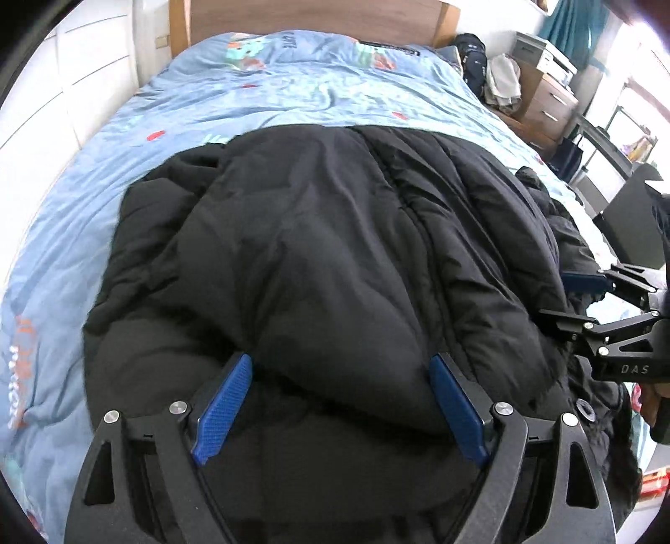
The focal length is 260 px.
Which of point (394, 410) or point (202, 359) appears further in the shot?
point (202, 359)

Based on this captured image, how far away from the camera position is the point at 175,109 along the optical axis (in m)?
0.429

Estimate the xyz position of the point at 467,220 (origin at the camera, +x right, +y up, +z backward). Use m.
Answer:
(0.087, 0.043, -0.152)

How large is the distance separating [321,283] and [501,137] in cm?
80.0

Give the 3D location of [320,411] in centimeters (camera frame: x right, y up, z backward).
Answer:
(-0.8, -5.9, -10.7)

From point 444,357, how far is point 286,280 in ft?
0.249

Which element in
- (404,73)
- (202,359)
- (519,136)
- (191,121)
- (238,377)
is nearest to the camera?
(238,377)

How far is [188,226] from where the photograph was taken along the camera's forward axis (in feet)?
0.434

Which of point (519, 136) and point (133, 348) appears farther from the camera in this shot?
point (519, 136)

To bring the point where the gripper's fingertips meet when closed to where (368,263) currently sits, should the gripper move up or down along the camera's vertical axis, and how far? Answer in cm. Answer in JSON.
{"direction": "up", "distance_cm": 4.4}

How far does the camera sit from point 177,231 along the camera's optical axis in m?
0.165

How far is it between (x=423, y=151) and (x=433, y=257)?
0.103 m

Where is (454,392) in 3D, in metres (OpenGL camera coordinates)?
(0.042, -0.040, -0.080)

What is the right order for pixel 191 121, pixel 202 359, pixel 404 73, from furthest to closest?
pixel 404 73 > pixel 191 121 > pixel 202 359

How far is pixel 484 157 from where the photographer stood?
19.3 centimetres

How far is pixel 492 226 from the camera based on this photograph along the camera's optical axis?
15.3 centimetres

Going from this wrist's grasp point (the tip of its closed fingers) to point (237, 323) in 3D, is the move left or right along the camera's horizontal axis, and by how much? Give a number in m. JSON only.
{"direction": "left", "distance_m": 0.047}

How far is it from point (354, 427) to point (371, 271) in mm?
73

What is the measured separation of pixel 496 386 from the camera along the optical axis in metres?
0.099

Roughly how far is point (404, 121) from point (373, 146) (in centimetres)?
37.4

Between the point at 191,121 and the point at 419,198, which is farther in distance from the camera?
the point at 191,121

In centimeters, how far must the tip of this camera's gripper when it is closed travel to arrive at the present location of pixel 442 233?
8.7

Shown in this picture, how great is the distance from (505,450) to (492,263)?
123 millimetres

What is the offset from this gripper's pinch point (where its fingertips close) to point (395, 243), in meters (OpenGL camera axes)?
(0.031, 0.056, -0.004)

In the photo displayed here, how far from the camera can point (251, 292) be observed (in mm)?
115

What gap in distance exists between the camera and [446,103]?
61.2cm

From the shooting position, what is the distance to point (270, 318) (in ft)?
0.356
